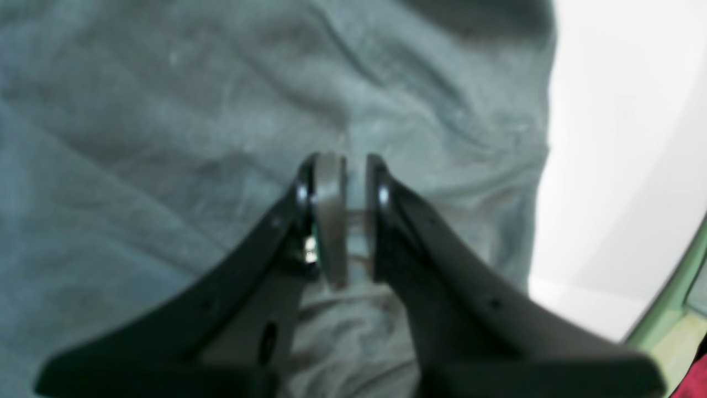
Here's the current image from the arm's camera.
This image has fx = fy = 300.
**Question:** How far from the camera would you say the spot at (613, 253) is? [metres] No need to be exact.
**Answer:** 0.21 m

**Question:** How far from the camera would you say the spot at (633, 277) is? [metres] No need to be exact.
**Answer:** 0.23 m

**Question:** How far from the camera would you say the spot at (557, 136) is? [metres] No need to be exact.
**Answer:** 0.17 m

